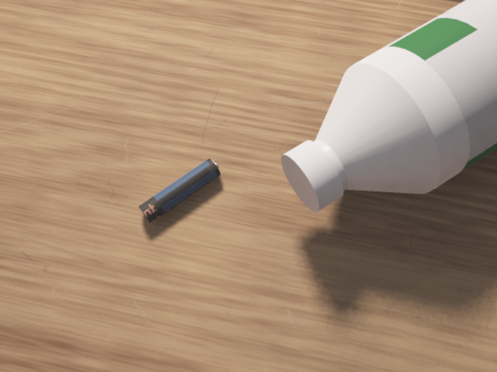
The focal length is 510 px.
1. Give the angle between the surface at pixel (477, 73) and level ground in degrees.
About 14°.
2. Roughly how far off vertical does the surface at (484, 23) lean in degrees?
About 76°.
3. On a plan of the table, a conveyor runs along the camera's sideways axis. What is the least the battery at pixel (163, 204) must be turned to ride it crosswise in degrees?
About 56°.
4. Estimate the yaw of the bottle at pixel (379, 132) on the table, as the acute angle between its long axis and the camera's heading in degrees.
About 61°.
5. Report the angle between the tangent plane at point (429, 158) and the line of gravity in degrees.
About 30°.
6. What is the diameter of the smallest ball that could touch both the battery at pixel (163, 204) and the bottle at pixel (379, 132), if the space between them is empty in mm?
About 38 millimetres.
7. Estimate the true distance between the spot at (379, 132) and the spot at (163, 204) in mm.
About 110 millimetres.
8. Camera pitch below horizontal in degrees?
About 67°.
